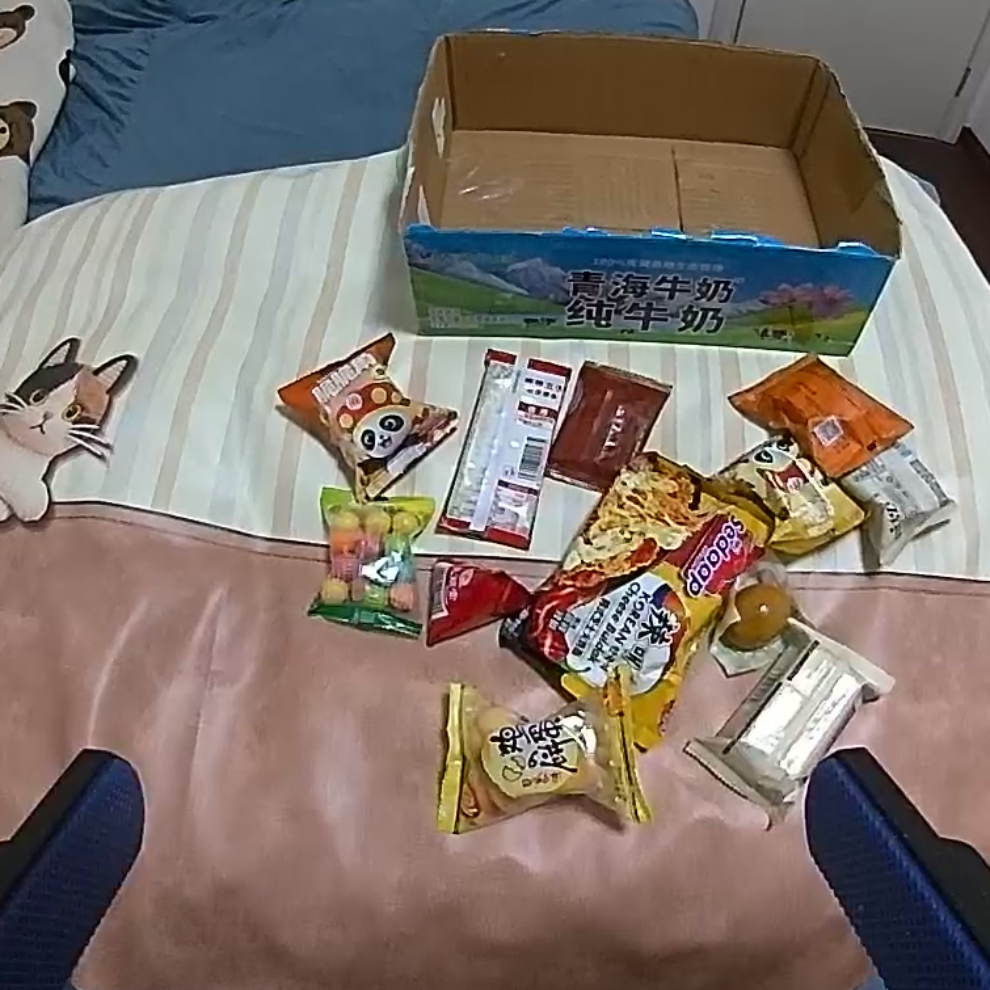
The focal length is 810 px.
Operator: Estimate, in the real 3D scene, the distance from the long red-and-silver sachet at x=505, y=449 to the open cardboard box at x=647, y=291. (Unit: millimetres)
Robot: Just about 144 mm.
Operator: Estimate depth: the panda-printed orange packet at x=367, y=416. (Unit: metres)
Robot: Somewhere near 0.522 m.
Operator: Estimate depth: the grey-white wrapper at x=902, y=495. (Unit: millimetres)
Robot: Close to 475 mm.
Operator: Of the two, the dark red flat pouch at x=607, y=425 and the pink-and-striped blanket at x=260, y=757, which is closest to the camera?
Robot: the pink-and-striped blanket
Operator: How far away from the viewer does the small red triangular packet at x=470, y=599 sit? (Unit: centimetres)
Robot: Looks like 49.0 cm.
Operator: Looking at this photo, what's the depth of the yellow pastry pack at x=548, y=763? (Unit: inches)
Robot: Depth: 16.6 in.
